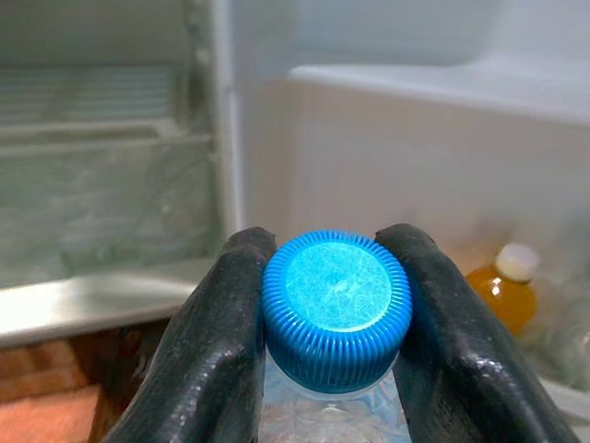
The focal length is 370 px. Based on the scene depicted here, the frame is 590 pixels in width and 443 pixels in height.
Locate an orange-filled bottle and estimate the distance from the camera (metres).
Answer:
[502,293], 0.303 metres

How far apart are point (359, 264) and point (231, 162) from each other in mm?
210

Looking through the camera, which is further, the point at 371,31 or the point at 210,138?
the point at 210,138

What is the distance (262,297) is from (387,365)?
28 mm

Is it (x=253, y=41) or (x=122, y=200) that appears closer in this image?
(x=253, y=41)

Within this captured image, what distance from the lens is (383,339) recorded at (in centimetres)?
6.7

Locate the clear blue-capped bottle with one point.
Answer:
(336, 303)

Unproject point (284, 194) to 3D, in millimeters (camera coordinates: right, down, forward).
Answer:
(-8, -18, 302)

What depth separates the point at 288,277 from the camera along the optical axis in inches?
2.90

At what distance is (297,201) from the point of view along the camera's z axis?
31.0 centimetres

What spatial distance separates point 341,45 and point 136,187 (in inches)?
14.91

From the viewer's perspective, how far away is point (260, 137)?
0.867ft

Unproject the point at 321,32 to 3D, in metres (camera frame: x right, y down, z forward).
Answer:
(0.019, -0.123, 0.245)

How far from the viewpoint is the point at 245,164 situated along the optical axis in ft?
0.896

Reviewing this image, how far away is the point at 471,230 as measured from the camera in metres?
0.306

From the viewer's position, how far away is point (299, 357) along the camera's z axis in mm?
67

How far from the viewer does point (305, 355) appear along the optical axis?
0.066 metres

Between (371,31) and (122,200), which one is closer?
(371,31)

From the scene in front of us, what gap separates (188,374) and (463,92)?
0.213m
